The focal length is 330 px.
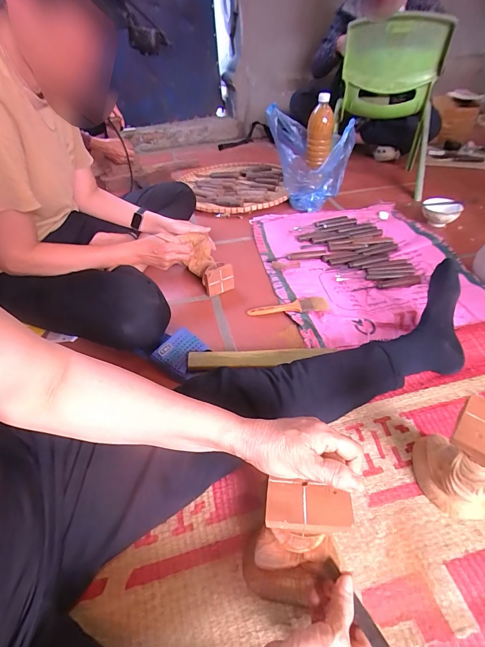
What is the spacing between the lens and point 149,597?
399 mm

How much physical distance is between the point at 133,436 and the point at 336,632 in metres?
0.26

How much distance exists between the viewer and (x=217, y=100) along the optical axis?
1.73 metres

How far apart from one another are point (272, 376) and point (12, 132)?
55.6 centimetres

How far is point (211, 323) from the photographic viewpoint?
2.484 ft

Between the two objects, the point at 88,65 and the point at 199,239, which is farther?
the point at 199,239

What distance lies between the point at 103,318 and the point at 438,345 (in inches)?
22.51

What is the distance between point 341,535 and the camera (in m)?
0.43

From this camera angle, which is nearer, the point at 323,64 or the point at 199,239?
the point at 199,239

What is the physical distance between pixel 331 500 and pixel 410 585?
20.1cm

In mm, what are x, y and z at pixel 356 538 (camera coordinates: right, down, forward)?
(149, 279, 433)

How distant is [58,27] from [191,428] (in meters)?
0.57

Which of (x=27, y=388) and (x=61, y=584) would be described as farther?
(x=61, y=584)

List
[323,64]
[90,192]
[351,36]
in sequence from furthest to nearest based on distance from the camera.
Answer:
[323,64], [351,36], [90,192]

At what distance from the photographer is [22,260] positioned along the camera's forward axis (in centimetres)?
63.0

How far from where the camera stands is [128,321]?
546mm

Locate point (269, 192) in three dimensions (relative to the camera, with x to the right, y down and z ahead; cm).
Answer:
(10.1, -49.1, 125.1)

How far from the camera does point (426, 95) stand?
1.02 meters

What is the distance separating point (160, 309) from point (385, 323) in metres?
0.46

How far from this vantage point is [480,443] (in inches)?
13.63

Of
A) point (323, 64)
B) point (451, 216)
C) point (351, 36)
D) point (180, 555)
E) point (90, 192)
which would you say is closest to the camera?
point (180, 555)

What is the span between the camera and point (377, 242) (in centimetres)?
93.7

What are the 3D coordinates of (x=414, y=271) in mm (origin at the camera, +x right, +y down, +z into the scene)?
(426, -130, 828)
